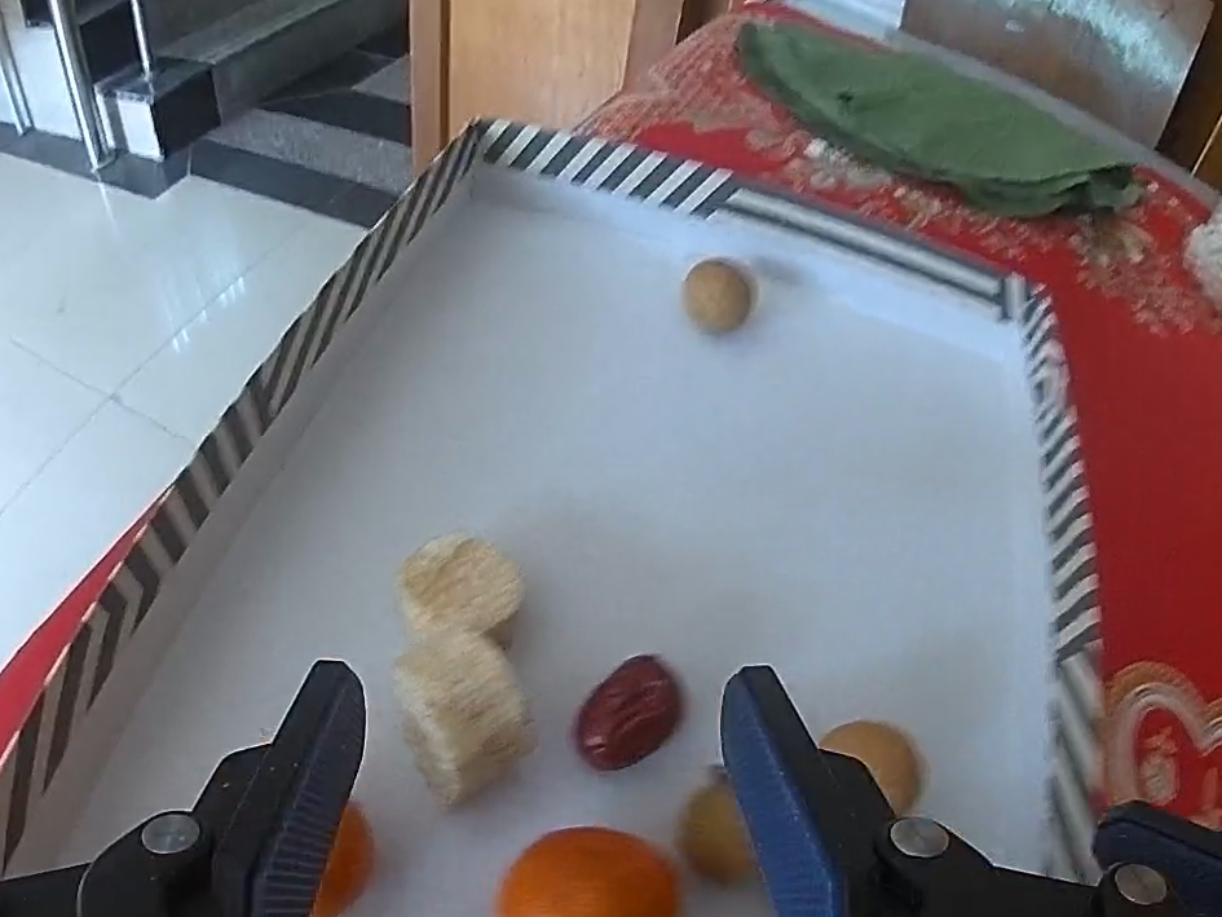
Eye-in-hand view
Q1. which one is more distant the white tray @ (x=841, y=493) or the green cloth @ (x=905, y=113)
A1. green cloth

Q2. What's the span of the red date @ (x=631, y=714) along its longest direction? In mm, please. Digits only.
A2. 27

